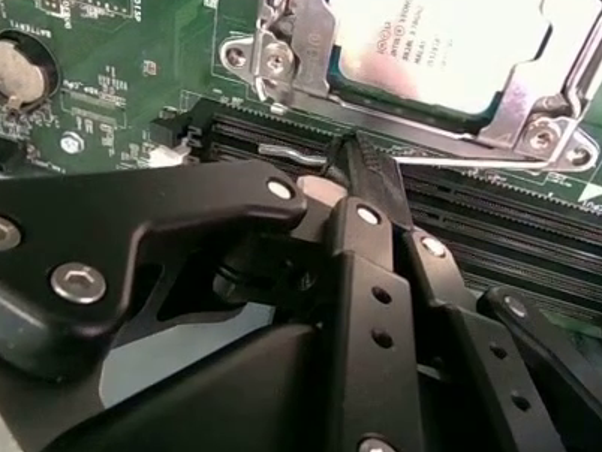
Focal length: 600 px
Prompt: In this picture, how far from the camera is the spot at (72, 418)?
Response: 0.071 metres.

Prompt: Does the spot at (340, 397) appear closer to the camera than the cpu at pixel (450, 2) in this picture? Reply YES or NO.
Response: YES.

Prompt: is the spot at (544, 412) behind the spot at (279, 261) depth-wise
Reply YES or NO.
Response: NO.

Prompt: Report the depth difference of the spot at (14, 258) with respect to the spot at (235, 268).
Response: -0.039 metres.

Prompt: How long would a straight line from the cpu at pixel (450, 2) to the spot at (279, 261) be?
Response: 0.070 metres.

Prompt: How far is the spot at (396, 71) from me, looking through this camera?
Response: 0.143 metres.

